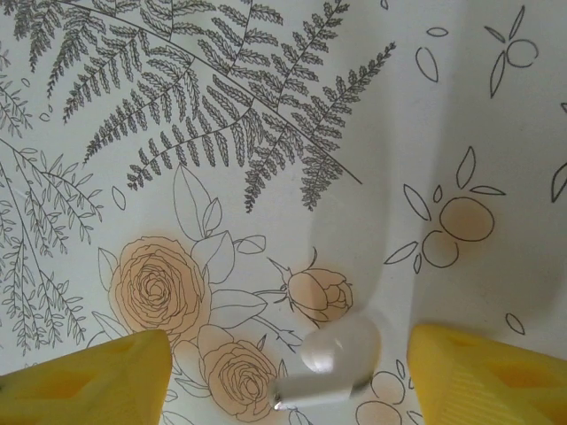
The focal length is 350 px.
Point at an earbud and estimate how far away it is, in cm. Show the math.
Position in the image: (341, 351)
Edge pixels: (308, 335), (341, 400)
Span in the image = √((341 - 308)² + (400 - 335)²) = 73 px
True span ≈ 2.1 cm
Depth = focal length × true span / span in the image = 350 × 2.1 / 73 = 10.1 cm
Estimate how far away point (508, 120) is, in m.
0.084
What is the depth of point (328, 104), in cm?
9.7
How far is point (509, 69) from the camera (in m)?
0.083
